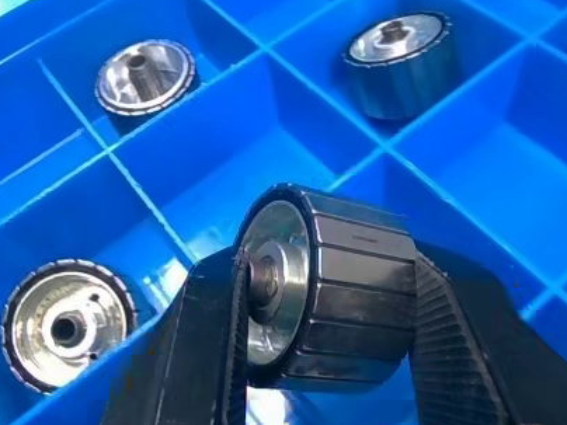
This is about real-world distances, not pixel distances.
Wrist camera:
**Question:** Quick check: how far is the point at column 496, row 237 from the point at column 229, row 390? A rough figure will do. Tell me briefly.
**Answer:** The distance is about 8 cm.

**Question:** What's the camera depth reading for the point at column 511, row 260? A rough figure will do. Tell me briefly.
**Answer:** It's about 12 cm away.

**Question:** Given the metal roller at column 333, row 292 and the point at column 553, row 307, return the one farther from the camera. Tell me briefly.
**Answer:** The point at column 553, row 307 sits farther back.

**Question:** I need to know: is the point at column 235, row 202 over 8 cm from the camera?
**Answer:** yes

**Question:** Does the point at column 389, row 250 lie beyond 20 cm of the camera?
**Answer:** no

